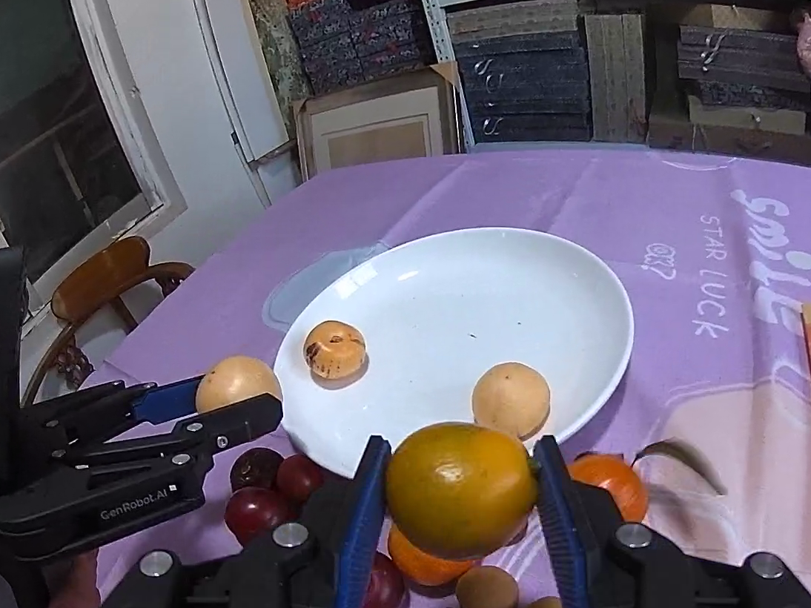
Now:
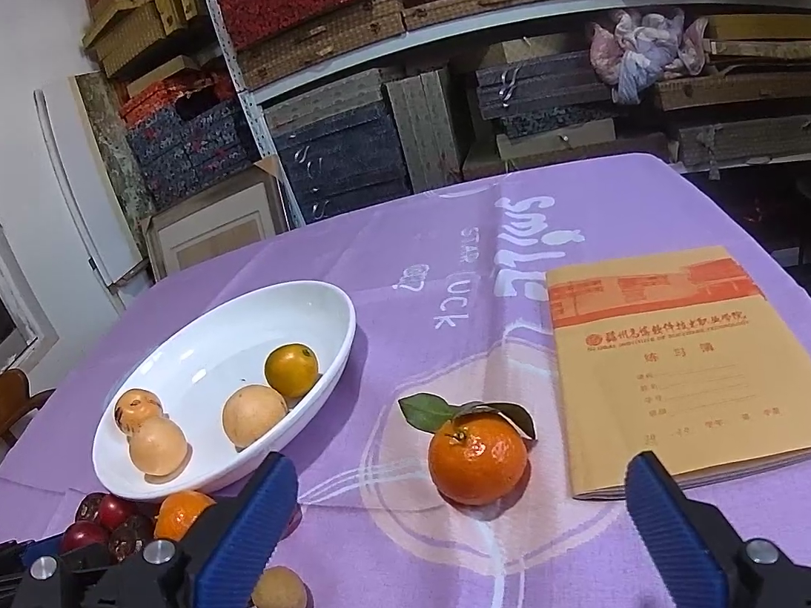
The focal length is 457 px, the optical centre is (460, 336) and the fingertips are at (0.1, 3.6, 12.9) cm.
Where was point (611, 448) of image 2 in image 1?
out of view
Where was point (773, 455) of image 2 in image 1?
out of view
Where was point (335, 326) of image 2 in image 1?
[610, 315]
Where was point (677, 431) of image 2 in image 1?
out of view
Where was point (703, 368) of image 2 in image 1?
out of view
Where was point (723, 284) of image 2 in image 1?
out of view
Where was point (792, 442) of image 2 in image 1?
out of view
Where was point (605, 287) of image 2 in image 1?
out of view
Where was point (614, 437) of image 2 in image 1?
out of view
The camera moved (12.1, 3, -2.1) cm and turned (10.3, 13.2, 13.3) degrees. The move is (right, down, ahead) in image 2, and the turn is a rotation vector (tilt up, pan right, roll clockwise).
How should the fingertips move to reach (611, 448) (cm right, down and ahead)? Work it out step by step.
Same point in image 1: out of view, so can't triangulate
Depth by eye ≈ 21.0 cm
Right of the camera ≈ 7.4 cm
Down from the camera ≈ 5.5 cm
Offset = (right, down, depth) - fingertips = (7.4, 5.5, 21.0) - (0.1, 3.6, 12.9) = (7.3, 1.9, 8.1) cm
Is that point where the fingertips would close? no
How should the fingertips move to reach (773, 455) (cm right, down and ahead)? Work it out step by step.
Same point in image 1: out of view, so can't triangulate
Depth by eye ≈ 17.3 cm
Right of the camera ≈ 14.8 cm
Down from the camera ≈ 5.6 cm
Offset = (right, down, depth) - fingertips = (14.8, 5.6, 17.3) - (0.1, 3.6, 12.9) = (14.7, 2.0, 4.4) cm
Is that point where the fingertips would close? no
